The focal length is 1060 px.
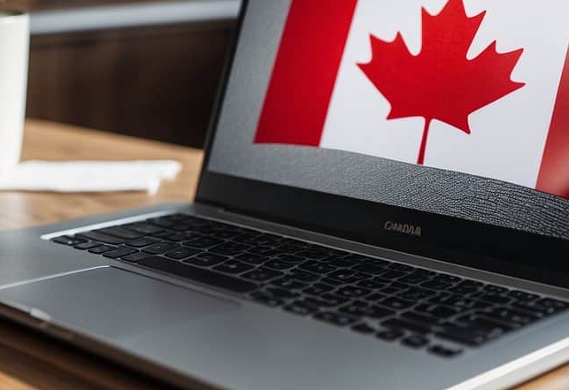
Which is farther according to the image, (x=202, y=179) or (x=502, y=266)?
(x=202, y=179)

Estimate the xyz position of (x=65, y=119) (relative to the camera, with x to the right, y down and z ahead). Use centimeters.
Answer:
(-56, -19, 270)

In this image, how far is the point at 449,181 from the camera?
0.77 metres

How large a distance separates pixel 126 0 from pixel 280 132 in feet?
6.56

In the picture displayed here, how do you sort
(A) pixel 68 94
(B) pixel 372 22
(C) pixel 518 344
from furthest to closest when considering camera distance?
(A) pixel 68 94
(B) pixel 372 22
(C) pixel 518 344

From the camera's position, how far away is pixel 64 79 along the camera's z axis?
269 centimetres

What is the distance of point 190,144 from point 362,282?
2440mm

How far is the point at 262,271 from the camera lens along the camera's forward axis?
702 mm

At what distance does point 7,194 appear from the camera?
3.44ft

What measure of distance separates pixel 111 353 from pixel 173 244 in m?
0.21

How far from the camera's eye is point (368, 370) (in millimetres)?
523

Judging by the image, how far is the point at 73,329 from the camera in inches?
23.6

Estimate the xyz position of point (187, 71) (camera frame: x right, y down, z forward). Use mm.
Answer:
(-277, -352, 3004)

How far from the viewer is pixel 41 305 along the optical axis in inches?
25.3

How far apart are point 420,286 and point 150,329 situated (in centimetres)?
17

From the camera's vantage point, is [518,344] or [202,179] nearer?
[518,344]

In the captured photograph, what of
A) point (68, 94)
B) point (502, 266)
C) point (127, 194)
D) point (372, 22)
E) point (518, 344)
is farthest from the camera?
point (68, 94)

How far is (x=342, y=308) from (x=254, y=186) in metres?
0.28

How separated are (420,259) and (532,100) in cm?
14

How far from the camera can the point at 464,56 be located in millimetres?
777

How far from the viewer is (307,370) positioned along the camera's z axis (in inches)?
20.7

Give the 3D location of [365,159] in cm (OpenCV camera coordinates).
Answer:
(6, -3, 82)

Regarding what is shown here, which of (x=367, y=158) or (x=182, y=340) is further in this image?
(x=367, y=158)
